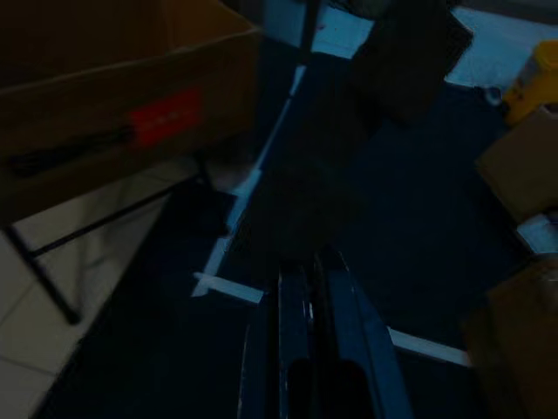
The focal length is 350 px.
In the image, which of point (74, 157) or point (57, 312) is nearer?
point (74, 157)

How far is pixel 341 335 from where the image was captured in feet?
0.224

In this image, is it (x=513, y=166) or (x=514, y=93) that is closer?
(x=513, y=166)

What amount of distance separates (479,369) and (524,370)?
0.146 m

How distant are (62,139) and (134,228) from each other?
516mm

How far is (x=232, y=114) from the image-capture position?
569 mm

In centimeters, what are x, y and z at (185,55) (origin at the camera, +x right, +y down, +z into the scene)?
(-11.6, -18.6, 43.5)

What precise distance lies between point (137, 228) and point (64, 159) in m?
0.490

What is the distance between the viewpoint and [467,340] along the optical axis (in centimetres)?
73.5

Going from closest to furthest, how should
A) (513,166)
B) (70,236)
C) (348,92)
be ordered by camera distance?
(348,92)
(70,236)
(513,166)

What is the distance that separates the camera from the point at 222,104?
53.8cm

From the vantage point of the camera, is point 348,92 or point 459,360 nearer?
point 348,92

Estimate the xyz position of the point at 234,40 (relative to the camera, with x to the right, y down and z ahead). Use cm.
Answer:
(-6.0, -22.1, 47.2)

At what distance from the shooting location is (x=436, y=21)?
90 millimetres

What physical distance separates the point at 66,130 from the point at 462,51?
42.7cm

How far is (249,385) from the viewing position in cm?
6.8

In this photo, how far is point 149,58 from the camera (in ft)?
1.348

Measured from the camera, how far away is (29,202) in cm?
43.8

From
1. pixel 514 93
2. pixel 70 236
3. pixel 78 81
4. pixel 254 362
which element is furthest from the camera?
pixel 514 93

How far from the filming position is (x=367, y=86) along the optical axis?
9.6 centimetres

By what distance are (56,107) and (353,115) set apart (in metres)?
0.391

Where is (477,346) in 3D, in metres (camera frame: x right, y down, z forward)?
(0.395, 0.279, 0.706)

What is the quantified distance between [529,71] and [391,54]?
1467 mm
